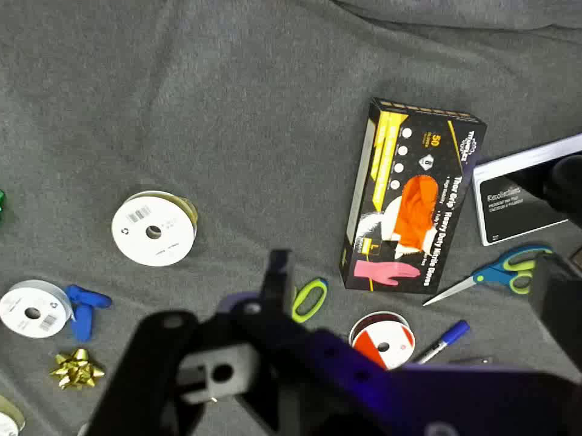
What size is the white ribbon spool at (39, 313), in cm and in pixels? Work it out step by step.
True size ≈ 8.5 cm
Edges: (11, 287), (59, 331)
Size in the image = √((59 − 11)² + (331 − 287)²) = 65 px
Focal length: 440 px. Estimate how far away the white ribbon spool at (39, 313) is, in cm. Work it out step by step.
Distance from the camera = focal length × true size ÷ size in the image = 440 × 8.5 ÷ 65 = 57.5 cm
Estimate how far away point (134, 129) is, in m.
0.537
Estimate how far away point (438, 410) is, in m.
0.074
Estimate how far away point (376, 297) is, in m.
0.683
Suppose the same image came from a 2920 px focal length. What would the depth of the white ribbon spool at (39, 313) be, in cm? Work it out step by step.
Distance from the camera = focal length × true size ÷ size in the image = 2920 × 8.5 ÷ 65 = 381.8 cm
